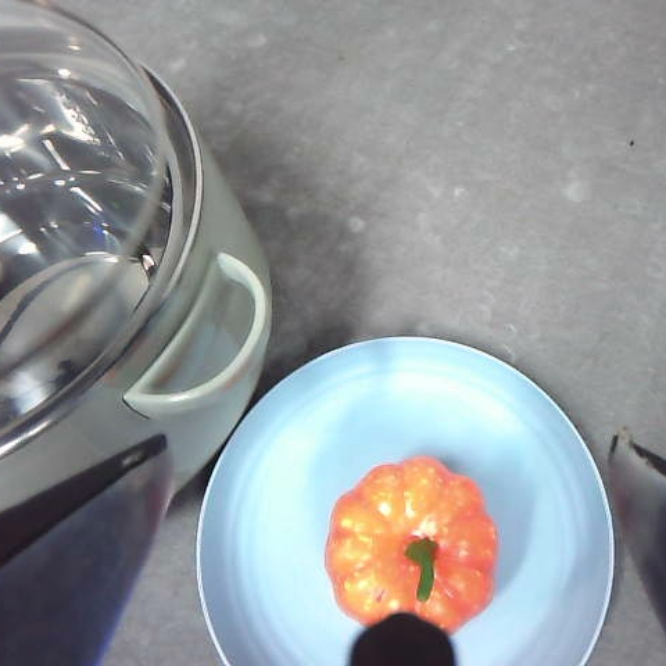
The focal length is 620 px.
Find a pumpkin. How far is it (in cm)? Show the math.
Pixel: (412, 545)
Edges: (330, 533), (497, 550)
Size in the image = √((497 - 330)² + (550 - 533)²) = 168 px
Actual size ≈ 7.4 cm
Depth = focal length × actual size / size in the image = 620 × 7.4 / 168 = 27.3 cm
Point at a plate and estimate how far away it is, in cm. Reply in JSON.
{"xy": [286, 473], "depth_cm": 34.1}
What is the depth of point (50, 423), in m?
0.223
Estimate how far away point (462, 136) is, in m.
0.441
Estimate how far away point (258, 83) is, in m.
0.476
